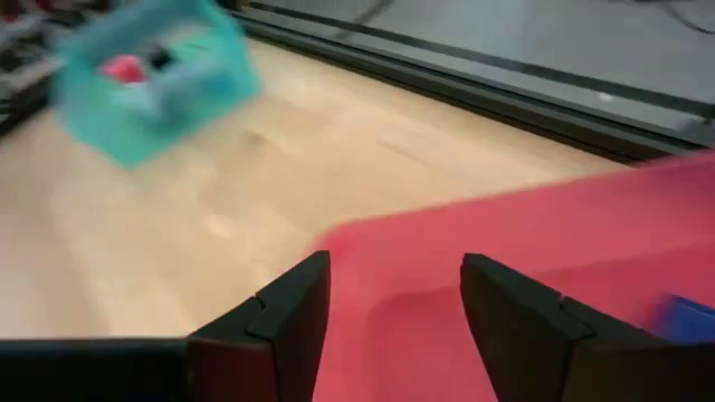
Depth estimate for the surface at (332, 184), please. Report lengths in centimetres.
27.7 cm.
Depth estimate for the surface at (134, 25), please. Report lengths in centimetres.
49.8 cm.
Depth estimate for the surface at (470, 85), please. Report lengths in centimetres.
28.4 cm.
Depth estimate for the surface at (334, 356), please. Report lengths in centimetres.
19.8 cm.
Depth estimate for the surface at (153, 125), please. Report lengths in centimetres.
35.4 cm.
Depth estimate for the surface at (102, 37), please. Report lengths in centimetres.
48.1 cm.
